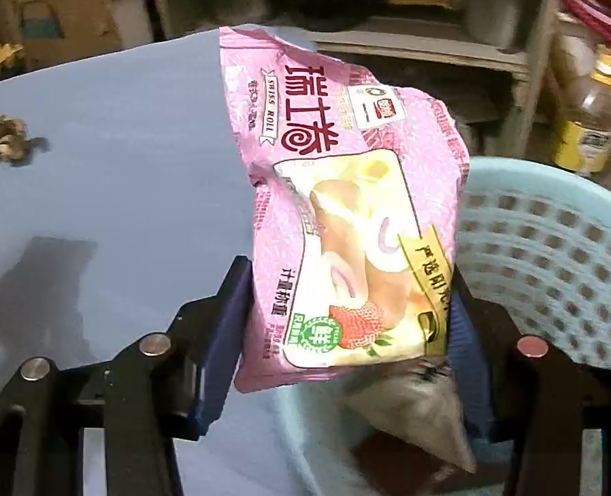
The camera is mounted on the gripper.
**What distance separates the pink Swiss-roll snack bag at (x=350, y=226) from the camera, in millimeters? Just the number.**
106

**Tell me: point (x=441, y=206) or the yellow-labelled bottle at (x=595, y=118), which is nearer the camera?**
point (x=441, y=206)

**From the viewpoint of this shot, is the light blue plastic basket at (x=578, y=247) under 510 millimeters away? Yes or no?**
Yes

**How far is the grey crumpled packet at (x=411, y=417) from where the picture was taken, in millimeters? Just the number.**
310

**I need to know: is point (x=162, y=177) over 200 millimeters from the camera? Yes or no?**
Yes

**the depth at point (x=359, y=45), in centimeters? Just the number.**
70.8

